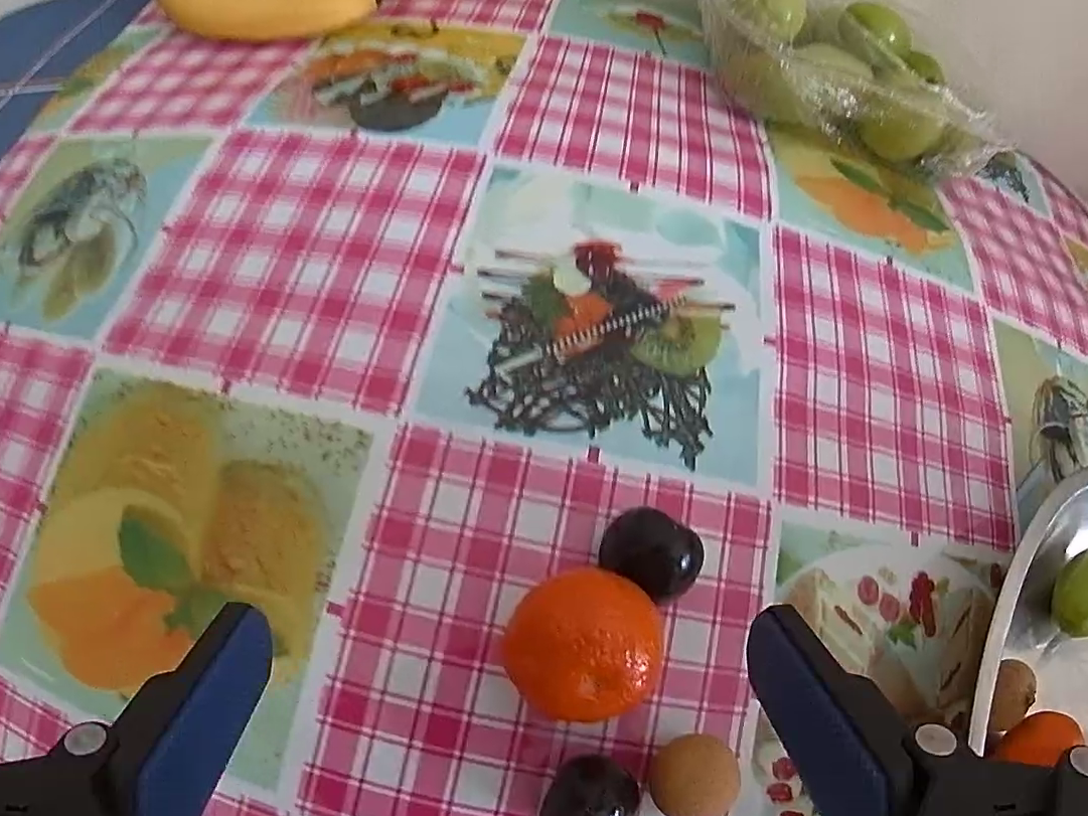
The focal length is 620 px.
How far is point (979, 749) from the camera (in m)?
0.125
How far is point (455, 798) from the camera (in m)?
0.149
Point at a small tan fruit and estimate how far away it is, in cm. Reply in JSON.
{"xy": [692, 778], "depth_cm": 13.6}
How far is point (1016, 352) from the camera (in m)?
0.223
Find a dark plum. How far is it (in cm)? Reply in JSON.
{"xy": [652, 554], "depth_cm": 15.7}
